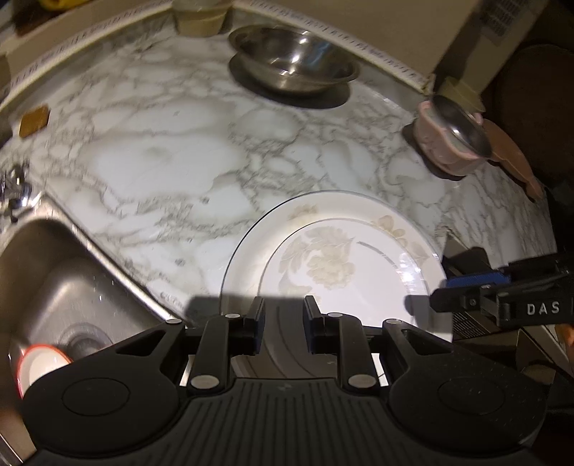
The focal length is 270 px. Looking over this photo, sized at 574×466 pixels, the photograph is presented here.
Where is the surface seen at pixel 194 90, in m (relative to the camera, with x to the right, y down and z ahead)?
(-0.121, -0.201, 0.310)

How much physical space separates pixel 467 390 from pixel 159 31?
2.043 feet

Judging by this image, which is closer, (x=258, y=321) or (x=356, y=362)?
(x=356, y=362)

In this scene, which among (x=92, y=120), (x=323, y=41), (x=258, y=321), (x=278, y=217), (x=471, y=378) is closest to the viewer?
(x=471, y=378)

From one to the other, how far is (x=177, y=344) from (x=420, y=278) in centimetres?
19.7

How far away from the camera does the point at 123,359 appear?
0.204ft

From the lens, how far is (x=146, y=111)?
27.8 cm

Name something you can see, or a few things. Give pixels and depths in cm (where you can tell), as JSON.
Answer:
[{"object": "marble counter", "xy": [161, 161], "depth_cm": 25.4}, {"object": "sink", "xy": [54, 280]}, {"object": "red-rimmed bowl", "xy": [40, 366]}, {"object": "steel liner", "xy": [464, 126], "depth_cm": 34.6}, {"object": "steel bowl", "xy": [294, 65], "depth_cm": 37.3}, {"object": "white plate", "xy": [341, 269]}]

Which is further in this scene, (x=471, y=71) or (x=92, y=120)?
(x=471, y=71)

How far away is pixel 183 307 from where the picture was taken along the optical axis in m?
0.204

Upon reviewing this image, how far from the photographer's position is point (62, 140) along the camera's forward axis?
0.236 meters

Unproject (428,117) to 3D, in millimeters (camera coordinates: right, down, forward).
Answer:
(193, -161, 292)

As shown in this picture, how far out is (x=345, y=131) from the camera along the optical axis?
334 millimetres

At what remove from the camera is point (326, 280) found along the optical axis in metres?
0.207

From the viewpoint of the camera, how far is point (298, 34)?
0.348 meters

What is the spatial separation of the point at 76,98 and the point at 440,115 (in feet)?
1.709

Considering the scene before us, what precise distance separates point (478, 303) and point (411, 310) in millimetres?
66

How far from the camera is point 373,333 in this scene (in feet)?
0.309
